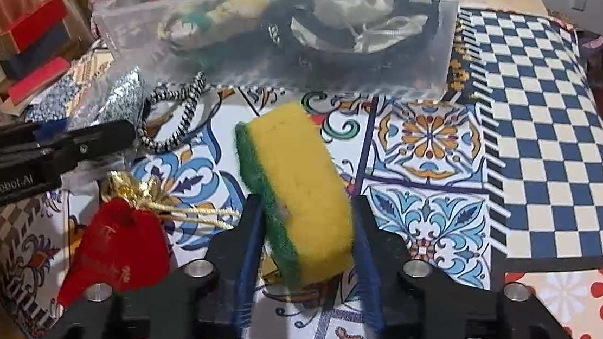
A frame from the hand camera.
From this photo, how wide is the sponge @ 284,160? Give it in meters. ~0.028 m
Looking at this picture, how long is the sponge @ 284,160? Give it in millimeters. ~66 mm
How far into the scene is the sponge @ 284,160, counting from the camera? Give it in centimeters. ~12.0 cm
